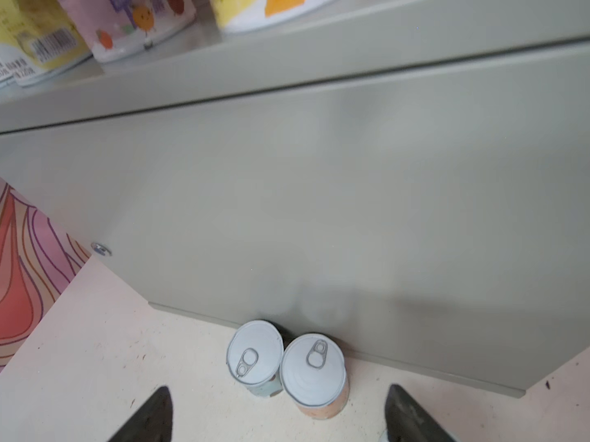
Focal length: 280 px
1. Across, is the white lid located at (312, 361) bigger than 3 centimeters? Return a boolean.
true
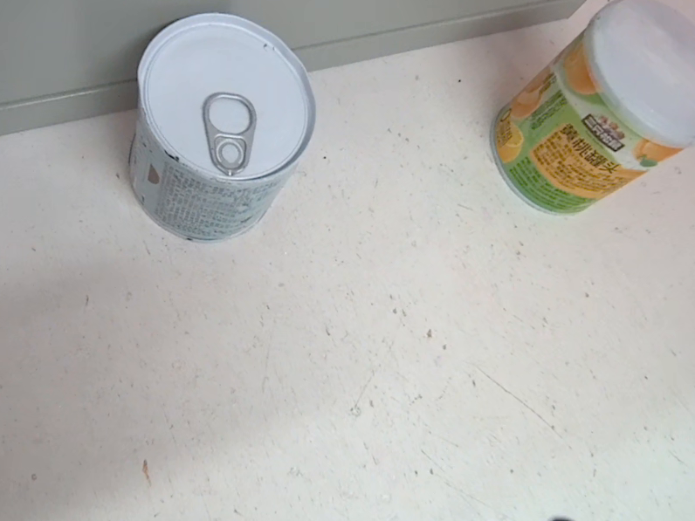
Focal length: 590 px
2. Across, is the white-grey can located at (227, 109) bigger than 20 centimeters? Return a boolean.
false
